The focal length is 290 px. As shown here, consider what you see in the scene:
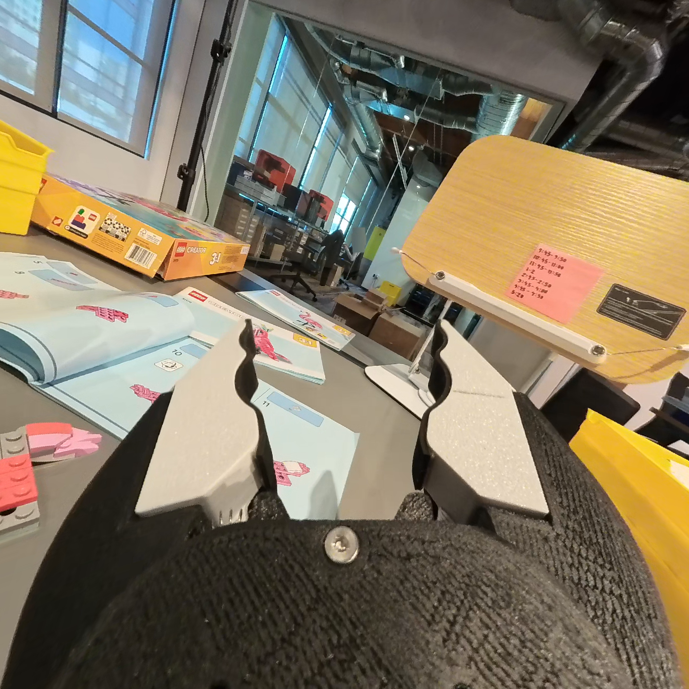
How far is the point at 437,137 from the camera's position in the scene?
190.52 inches

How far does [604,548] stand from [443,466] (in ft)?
0.098

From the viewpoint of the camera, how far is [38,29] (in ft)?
6.387

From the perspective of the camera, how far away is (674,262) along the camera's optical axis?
0.320 metres

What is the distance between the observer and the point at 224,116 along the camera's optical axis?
9.624 feet

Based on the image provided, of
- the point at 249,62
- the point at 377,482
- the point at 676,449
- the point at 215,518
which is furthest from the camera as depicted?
the point at 249,62

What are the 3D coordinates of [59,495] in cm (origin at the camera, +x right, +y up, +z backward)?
(-12.8, -6.8, -13.0)

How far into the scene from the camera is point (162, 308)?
253 mm

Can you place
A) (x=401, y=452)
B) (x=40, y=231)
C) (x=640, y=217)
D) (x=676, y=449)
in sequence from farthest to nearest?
1. (x=676, y=449)
2. (x=40, y=231)
3. (x=640, y=217)
4. (x=401, y=452)

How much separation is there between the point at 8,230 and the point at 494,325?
4362 millimetres

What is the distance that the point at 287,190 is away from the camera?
4.061m

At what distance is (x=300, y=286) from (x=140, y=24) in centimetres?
282.9

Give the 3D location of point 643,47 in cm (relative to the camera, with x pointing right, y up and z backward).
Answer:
(184.6, 183.7, -178.6)

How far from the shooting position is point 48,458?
0.138m

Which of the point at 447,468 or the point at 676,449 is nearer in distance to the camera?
the point at 447,468

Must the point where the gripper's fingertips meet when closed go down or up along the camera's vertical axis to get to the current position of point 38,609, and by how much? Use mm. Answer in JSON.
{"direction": "down", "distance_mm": 56}

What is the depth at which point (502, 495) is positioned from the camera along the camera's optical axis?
61mm

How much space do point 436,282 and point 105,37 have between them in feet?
11.691

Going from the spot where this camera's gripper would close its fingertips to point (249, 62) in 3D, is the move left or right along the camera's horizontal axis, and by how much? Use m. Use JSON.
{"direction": "left", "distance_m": 0.941}

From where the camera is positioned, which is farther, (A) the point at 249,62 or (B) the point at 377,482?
(A) the point at 249,62

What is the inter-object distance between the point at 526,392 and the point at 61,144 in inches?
196.05

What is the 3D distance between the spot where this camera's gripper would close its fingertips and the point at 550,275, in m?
0.333

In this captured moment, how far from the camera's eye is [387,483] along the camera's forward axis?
0.758 ft

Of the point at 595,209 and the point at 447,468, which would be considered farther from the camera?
the point at 595,209

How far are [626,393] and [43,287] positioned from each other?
11.431ft

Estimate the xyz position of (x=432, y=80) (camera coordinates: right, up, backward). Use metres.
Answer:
(0.917, 2.751, -3.009)

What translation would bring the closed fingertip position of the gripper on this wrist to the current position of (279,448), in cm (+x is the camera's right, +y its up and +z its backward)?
(-4.8, -9.0, -5.9)
